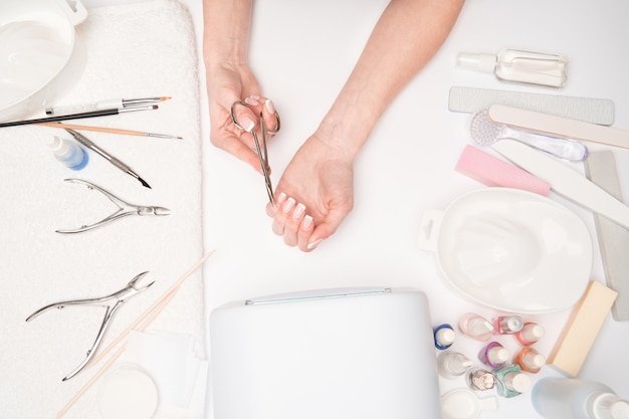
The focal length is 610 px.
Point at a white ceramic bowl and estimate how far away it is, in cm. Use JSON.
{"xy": [511, 250], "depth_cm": 61.9}
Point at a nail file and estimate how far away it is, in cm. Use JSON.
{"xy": [533, 103], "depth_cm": 66.5}
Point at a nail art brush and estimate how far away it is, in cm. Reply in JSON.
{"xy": [111, 131], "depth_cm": 65.1}
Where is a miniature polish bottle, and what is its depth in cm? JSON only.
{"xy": [520, 66], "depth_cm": 66.9}
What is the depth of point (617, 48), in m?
0.680
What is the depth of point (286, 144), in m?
0.661
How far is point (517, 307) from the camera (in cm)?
59.9
